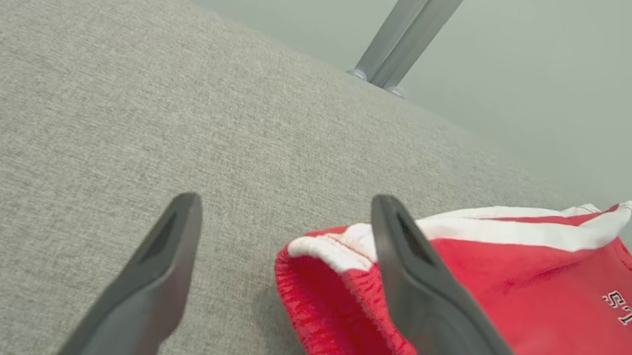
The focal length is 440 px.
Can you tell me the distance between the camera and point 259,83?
270 mm

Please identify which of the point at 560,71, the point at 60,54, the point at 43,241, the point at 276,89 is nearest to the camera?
the point at 43,241

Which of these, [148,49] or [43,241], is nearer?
[43,241]

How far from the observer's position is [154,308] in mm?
71

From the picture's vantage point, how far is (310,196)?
217mm

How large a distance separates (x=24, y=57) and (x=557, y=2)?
64.0 cm

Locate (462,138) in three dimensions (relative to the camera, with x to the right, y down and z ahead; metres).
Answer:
(0.121, -0.033, 0.373)

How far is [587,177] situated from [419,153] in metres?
0.640

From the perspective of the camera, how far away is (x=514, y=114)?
718mm

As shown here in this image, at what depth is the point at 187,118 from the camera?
21.3 centimetres

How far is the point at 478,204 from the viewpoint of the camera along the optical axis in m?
0.291

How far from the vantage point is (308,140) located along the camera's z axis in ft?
0.817

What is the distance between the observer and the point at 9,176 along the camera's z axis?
148mm

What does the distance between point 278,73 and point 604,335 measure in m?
0.243

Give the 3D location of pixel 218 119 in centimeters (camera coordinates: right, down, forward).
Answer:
(-5.1, -3.1, 22.3)

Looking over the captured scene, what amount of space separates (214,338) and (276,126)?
131 millimetres

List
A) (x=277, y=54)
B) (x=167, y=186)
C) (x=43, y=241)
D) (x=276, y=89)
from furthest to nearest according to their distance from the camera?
1. (x=277, y=54)
2. (x=276, y=89)
3. (x=167, y=186)
4. (x=43, y=241)

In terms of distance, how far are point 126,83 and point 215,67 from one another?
62mm

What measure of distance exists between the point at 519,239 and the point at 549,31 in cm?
51.2

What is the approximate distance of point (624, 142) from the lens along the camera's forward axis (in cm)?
74.6

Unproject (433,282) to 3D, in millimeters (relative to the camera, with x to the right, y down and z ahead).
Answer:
(21, 19, 80)

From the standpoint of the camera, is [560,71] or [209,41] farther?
[560,71]
